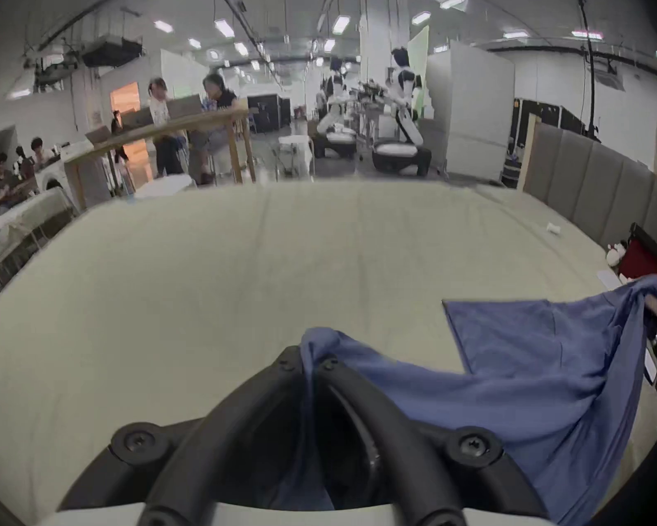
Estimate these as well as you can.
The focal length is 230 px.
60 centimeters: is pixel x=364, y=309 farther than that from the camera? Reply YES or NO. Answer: NO
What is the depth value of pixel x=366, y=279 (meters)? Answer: Around 0.358 meters.
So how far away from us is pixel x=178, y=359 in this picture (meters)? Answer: It's about 0.225 meters away.
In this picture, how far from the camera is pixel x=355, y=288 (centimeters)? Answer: Around 34.2 centimeters.
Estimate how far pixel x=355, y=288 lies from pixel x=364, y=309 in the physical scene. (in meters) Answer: roughly 0.043 meters
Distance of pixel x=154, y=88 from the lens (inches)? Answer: About 55.9 inches from the camera.
